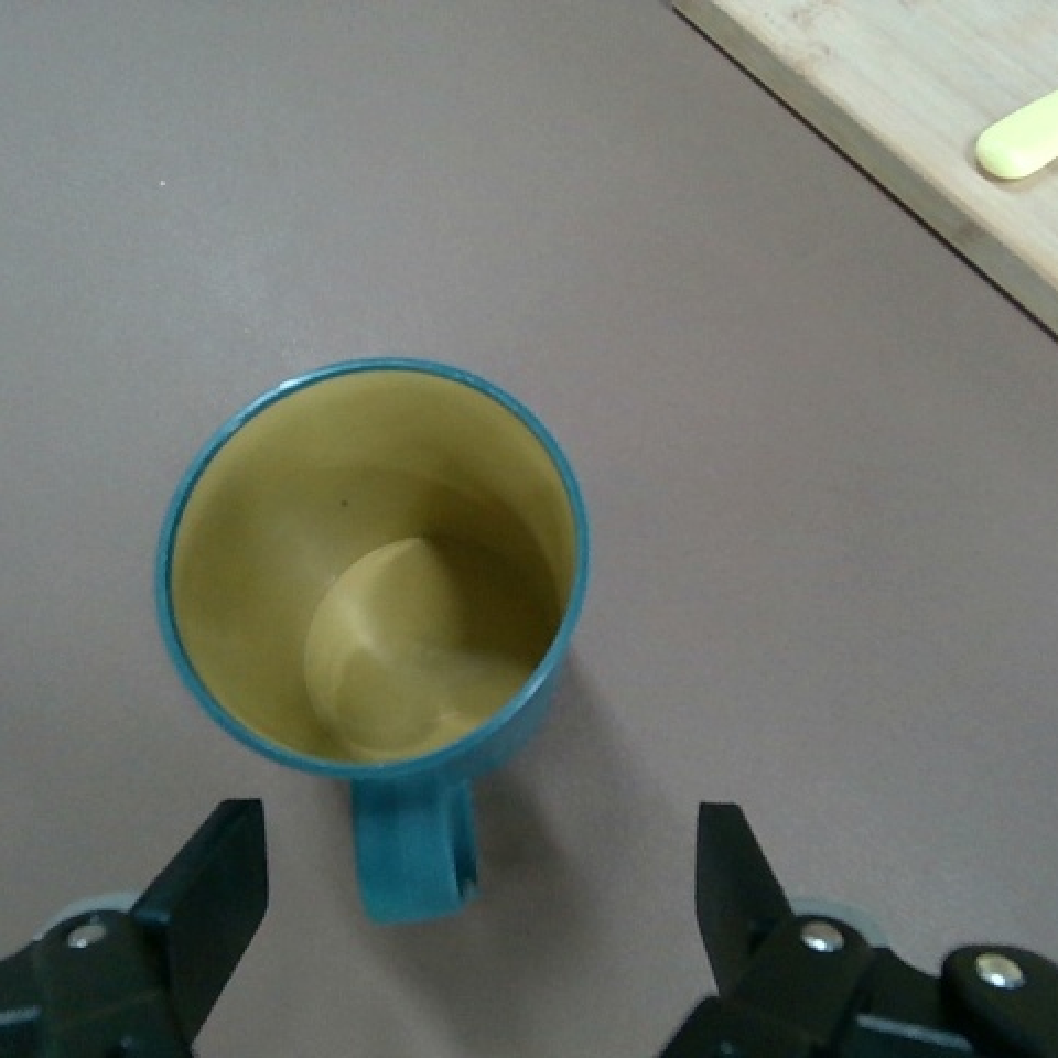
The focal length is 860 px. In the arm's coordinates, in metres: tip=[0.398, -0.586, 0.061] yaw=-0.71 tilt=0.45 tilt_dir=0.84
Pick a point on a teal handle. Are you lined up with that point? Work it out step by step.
Teal handle: at (417, 847)
Spot straight below the gripper: (484, 861)
Gap right in the image: about -0.010 m
Gap up in the image: about 0.003 m
Image right, in the arm's axes = (cos(yaw), sin(yaw)) = (cos(-0.71), sin(-0.71)) = (0.758, -0.652)
Image up, in the arm's axes = (-sin(yaw), cos(yaw)) = (0.652, 0.758)
Move = gap right * image right + gap up * image up = -0.010 * (0.758, -0.652) + 0.003 * (0.652, 0.758) = (-0.006, 0.009) m
Target = tip + move = (0.398, -0.586) + (-0.006, 0.009) = (0.392, -0.577) m
Distance to move = sqrt((-0.006)^2 + 0.009^2) = 0.011 m
Lined up (within 0.02 m)? 0.011 < 0.02, so yes
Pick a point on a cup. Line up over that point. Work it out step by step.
Cup: at (373, 563)
Spot straight below the gripper: (484, 861)
Gap right in the image: about -0.036 m
Gap up in the image: about 0.085 m
Image right, in the arm's axes = (cos(yaw), sin(yaw)) = (cos(-0.71), sin(-0.71)) = (0.758, -0.652)
Image up, in the arm's axes = (-sin(yaw), cos(yaw)) = (0.652, 0.758)
Move = gap right * image right + gap up * image up = -0.036 * (0.758, -0.652) + 0.085 * (0.652, 0.758) = (0.028, 0.088) m
Target = tip + move = (0.398, -0.586) + (0.028, 0.088) = (0.426, -0.498) m
Distance to move = sqrt(0.028^2 + 0.088^2) = 0.092 m
Lined up to begin with (within 0.02 m)? 0.092 >= 0.02, so no
